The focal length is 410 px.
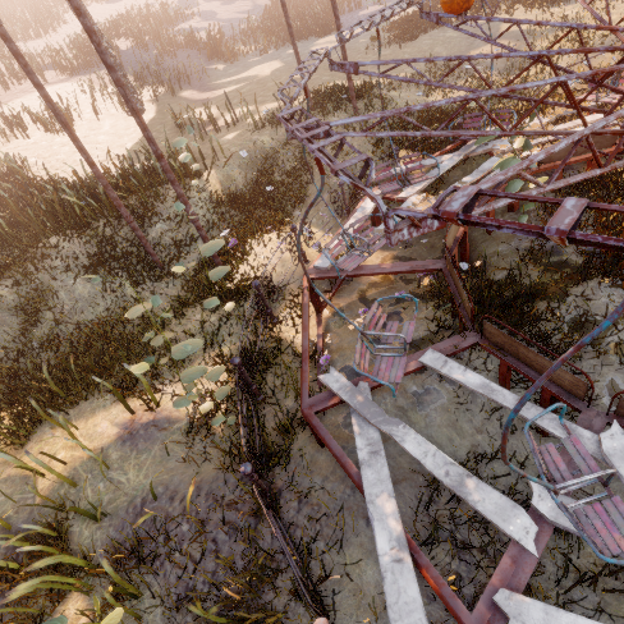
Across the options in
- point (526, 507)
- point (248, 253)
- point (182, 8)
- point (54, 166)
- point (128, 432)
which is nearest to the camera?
point (526, 507)

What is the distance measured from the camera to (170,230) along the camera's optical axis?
12.3 metres

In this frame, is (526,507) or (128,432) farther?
(128,432)

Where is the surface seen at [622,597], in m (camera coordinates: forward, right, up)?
(3.89, 3.26, -3.00)

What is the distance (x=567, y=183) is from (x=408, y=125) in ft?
32.9

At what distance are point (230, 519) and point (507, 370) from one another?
4.36 metres

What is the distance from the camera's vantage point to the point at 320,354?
24.2ft

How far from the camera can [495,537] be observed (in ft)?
15.3

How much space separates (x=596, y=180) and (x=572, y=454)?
23.9 ft

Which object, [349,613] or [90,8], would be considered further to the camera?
[90,8]

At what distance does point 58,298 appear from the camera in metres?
10.9

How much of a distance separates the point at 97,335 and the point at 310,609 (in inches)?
322

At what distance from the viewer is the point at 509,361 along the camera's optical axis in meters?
5.15

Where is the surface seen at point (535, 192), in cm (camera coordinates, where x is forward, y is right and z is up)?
(310, 174, 92)

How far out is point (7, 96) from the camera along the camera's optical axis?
2479cm

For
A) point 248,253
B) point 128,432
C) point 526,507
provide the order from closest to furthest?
point 526,507
point 128,432
point 248,253

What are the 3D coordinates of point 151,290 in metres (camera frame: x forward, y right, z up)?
(10.89, -4.05, 0.50)

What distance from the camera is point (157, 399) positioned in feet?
26.3

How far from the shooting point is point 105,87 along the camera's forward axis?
22762mm

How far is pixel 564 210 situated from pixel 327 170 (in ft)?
36.7

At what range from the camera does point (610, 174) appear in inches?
320

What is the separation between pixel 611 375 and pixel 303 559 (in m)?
5.08
